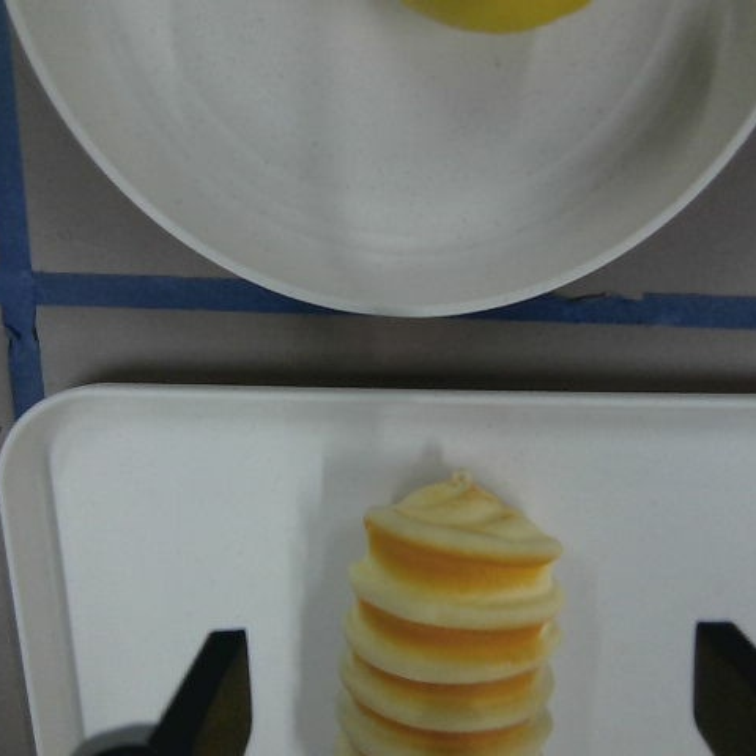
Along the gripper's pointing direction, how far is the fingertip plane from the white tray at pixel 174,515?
Approx. 0.077 metres.
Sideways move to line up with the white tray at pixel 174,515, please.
That's 0.089 metres left.
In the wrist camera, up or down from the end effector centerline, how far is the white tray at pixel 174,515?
Jog 0.005 metres up.
